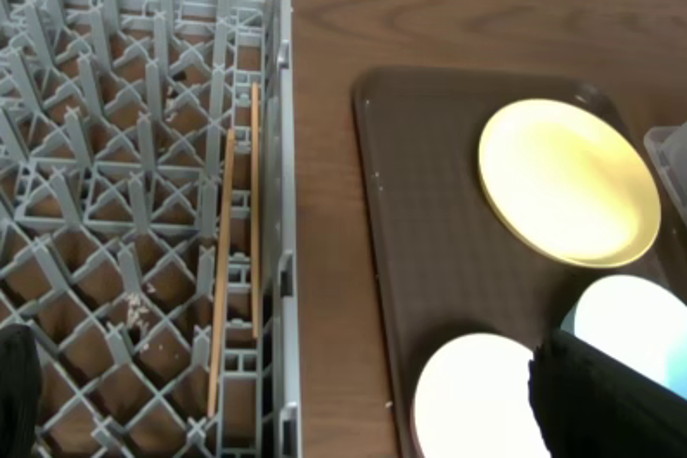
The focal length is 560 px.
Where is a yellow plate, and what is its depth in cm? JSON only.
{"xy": [570, 190], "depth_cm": 55.3}
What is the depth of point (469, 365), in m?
0.424
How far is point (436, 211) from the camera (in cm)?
52.1
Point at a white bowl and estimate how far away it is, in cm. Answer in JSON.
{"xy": [475, 426], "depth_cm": 42.3}
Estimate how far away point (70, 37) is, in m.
0.546
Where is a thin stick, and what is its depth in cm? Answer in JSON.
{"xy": [227, 165], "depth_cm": 49.4}
